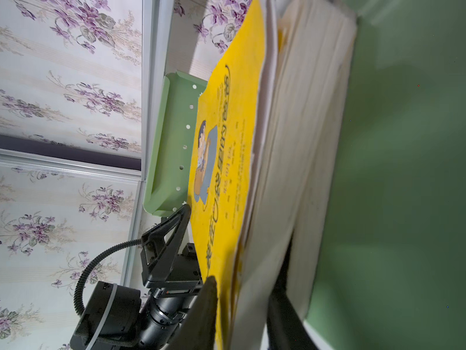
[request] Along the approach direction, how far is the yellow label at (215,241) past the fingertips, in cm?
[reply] Estimated 1.9 cm.
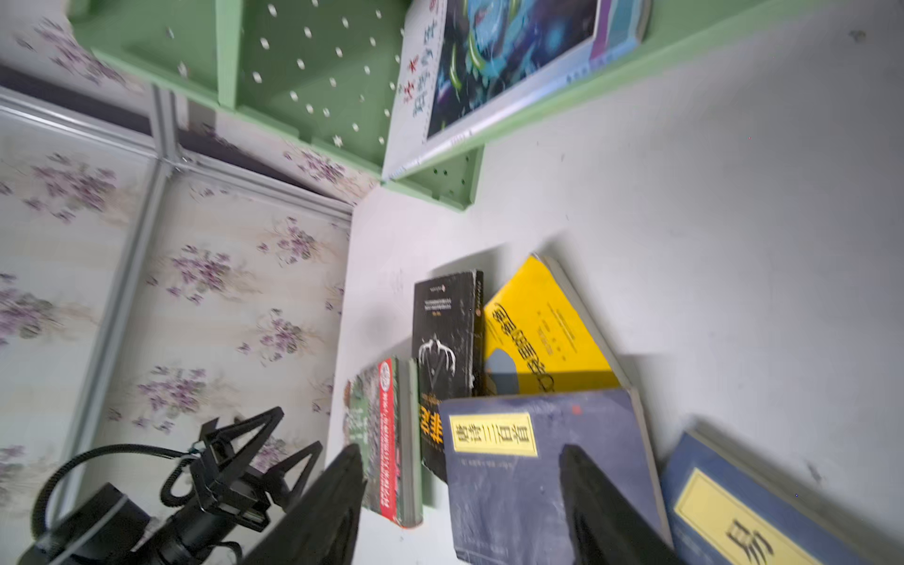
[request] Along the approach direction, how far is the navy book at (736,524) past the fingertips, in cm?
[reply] Estimated 3.6 cm.
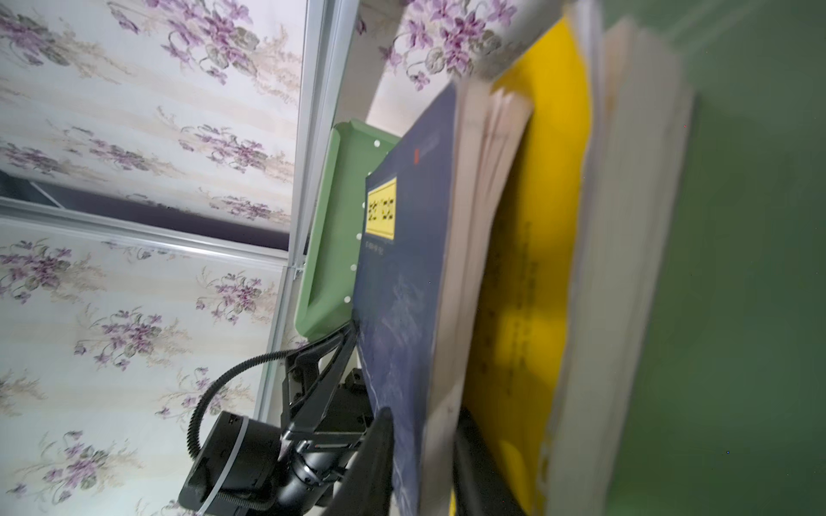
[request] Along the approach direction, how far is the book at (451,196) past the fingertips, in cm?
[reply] Estimated 1.5 cm.
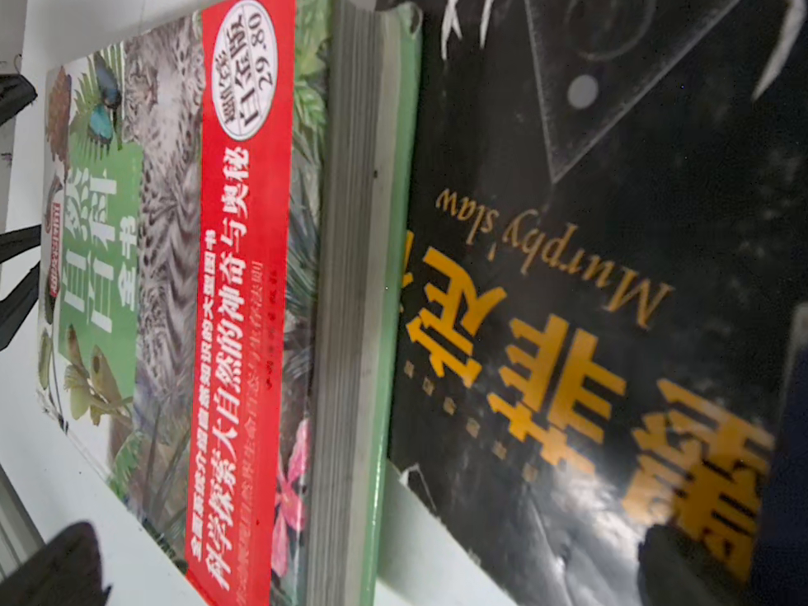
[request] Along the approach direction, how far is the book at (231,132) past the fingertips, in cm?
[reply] Estimated 10.2 cm.
